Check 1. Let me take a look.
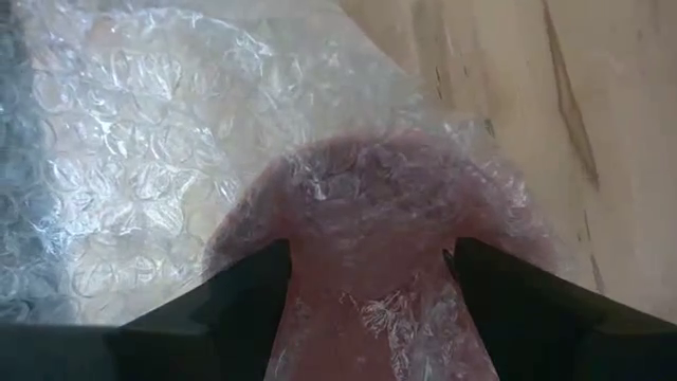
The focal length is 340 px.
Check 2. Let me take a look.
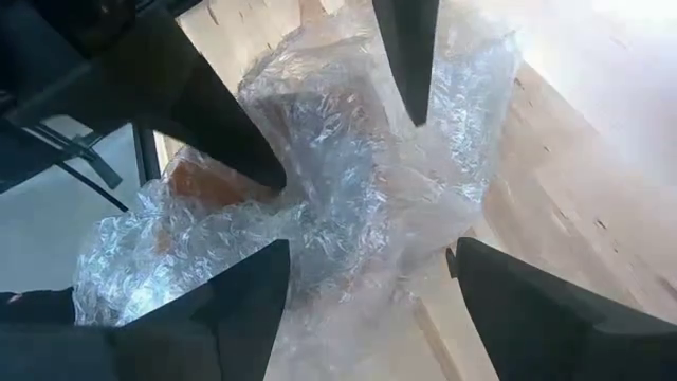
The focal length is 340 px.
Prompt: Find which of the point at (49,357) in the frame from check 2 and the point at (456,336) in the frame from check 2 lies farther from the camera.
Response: The point at (456,336) in the frame from check 2.

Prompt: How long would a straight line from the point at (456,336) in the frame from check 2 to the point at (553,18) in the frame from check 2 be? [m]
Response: 0.207 meters.

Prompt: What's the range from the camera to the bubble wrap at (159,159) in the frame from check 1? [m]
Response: 0.175 meters.

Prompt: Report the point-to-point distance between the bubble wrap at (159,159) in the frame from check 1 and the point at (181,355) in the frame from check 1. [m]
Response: 0.152 meters.

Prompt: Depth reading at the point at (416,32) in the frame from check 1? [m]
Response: 0.177 meters.

